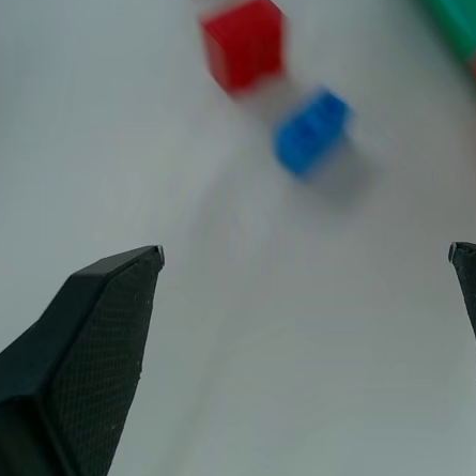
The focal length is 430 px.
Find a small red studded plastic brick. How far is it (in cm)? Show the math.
Pixel: (244, 36)
Edges: (208, 60), (283, 29)
Size in the image = sqrt((283 - 208)^2 + (60 - 29)^2) = 81 px
Actual size ≈ 3.8 cm
Distance = focal length * actual size / size in the image = 430 * 3.8 / 81 = 20.2 cm
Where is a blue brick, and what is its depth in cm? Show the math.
Pixel: (306, 138)
Edges: (282, 162), (343, 101)
Size in the image = sqrt((343 - 282)^2 + (162 - 101)^2) = 86 px
Actual size ≈ 3.9 cm
Distance = focal length * actual size / size in the image = 430 * 3.9 / 86 = 19.5 cm
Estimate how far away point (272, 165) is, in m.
0.197
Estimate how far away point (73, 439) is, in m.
0.061
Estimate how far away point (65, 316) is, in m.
0.065
